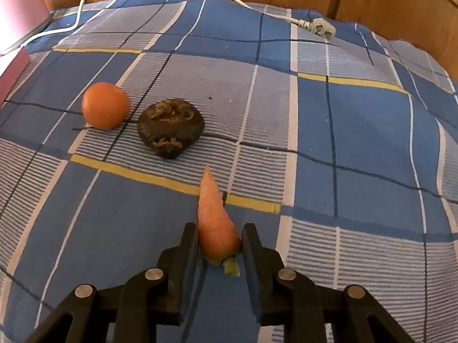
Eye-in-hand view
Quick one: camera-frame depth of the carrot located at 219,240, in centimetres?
Roughly 11.6 cm.
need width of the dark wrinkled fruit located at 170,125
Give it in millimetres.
Roughly 43 mm.
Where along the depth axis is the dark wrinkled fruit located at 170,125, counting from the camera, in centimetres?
Roughly 14.9 cm.
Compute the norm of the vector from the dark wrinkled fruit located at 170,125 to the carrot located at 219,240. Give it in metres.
Roughly 0.080 m.
